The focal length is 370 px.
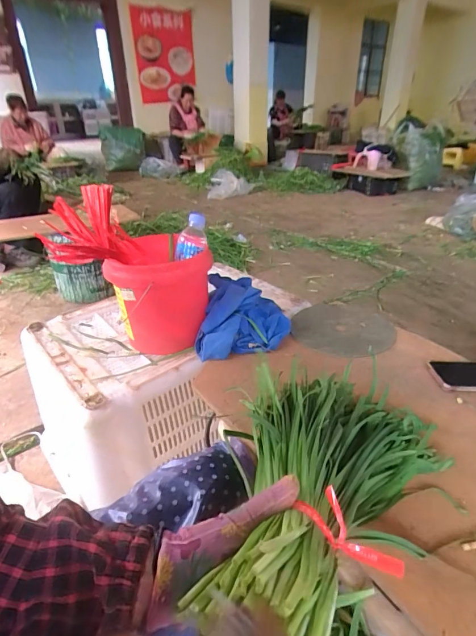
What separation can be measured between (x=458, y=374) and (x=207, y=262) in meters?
0.485

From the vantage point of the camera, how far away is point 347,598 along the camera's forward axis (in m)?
0.375

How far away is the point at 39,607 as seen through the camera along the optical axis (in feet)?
0.886

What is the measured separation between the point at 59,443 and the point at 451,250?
2.474 metres

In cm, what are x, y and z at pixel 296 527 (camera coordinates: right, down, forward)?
(4.4, 15.8, 28.2)

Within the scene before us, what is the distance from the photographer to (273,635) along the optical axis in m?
0.161

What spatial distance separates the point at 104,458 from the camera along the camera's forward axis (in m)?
0.669

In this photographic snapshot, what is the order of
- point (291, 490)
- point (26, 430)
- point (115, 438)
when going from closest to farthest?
point (291, 490), point (115, 438), point (26, 430)

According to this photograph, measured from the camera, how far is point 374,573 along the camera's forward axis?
38.3 centimetres

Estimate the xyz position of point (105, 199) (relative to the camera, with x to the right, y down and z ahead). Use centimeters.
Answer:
(-22.6, -20.1, 63.7)

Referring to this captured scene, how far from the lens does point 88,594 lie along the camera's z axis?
275 millimetres

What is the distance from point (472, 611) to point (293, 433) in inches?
8.73

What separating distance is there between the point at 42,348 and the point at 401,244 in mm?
2411

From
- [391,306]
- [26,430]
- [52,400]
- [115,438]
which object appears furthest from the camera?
[391,306]

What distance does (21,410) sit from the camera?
113.2 centimetres

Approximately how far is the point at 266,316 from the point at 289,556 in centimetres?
52.1

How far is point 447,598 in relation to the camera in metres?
0.355

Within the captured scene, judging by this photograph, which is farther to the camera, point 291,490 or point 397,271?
point 397,271

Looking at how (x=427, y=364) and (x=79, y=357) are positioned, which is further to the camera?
(x=79, y=357)

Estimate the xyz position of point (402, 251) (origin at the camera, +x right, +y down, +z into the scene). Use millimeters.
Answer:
(1059, -430, 2403)

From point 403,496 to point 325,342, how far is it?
348 millimetres

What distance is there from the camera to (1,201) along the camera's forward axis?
6.530ft

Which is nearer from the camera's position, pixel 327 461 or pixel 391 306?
pixel 327 461
